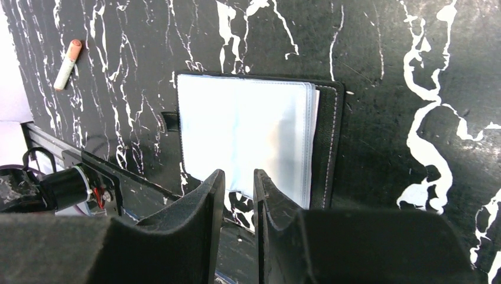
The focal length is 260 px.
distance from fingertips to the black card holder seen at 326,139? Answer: 2.6 in
